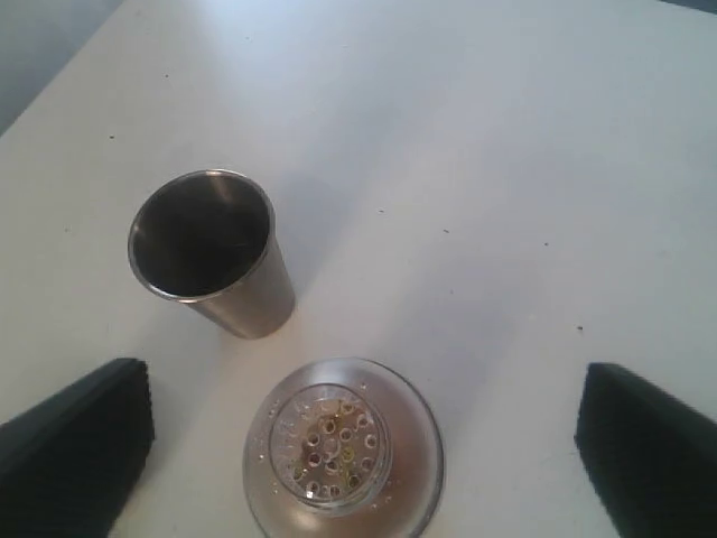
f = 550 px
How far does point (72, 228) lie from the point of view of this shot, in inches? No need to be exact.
It's roughly 19 inches from the lens.

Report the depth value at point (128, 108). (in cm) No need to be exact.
About 55 centimetres.

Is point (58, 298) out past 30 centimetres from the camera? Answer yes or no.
yes

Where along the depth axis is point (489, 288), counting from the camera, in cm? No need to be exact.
42 centimetres.

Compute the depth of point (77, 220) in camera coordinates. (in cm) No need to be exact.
Maybe 49 centimetres.

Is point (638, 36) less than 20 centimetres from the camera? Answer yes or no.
no

